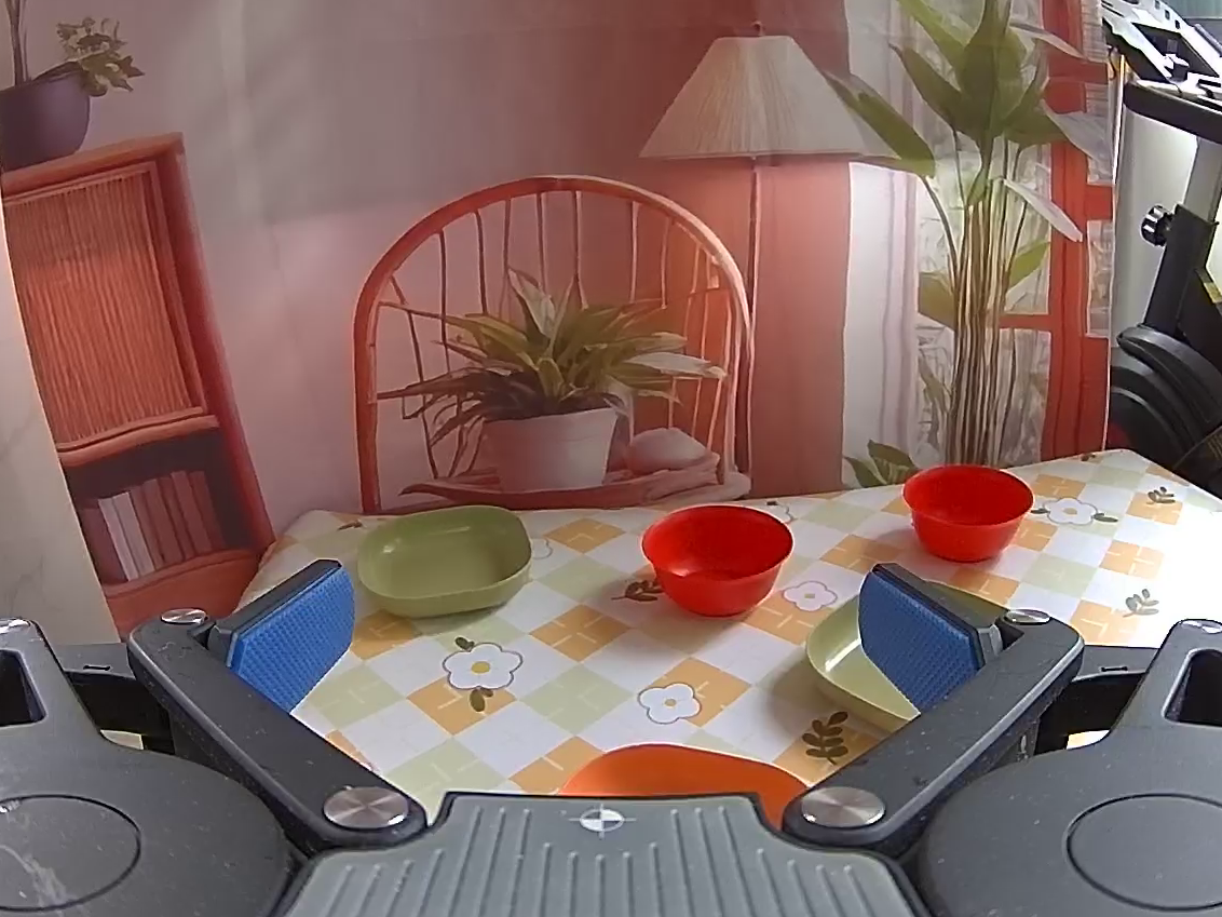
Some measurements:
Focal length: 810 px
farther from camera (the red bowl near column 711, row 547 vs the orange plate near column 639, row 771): The red bowl.
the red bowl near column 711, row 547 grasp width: 11.0 cm.
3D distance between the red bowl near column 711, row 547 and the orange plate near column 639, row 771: 26.4 cm.
